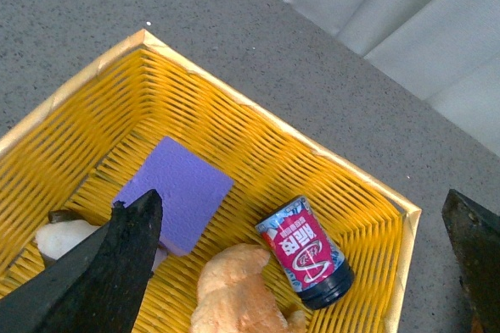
Input: Lateral shift needed to align the end effector with the bright yellow woven tray @ x=70, y=156? Report lengths in inches. Use a full sentence.
Output: Measured left/right from the fingertips, the bright yellow woven tray @ x=70, y=156 sits 6.1 in to the left.
Input: Distance the end effector must still advance to draw even with the bright yellow woven tray @ x=70, y=156? Report lengths in inches. Use a full sentence.
Output: The approach depth from the fingertips to the bright yellow woven tray @ x=70, y=156 is about 5.1 in.
